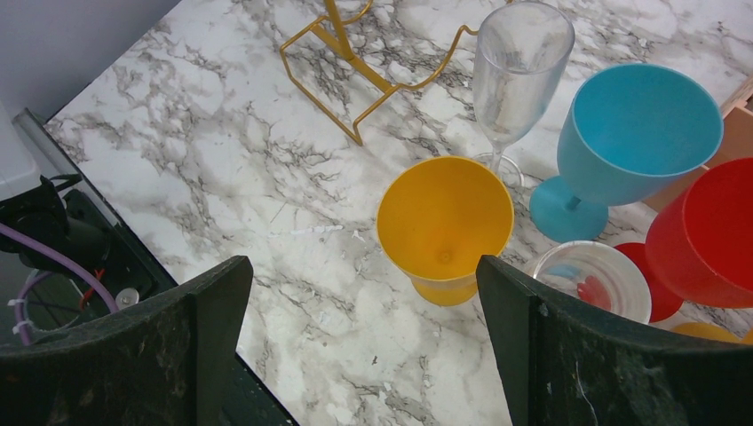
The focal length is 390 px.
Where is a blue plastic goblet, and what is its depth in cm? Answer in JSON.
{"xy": [635, 124], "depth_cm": 28.3}
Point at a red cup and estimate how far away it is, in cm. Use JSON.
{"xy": [711, 231], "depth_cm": 24.6}
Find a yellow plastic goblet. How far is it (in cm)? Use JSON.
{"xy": [445, 223], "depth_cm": 31.6}
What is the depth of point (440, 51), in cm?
48.4
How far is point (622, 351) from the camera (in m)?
0.061
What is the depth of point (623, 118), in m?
0.284
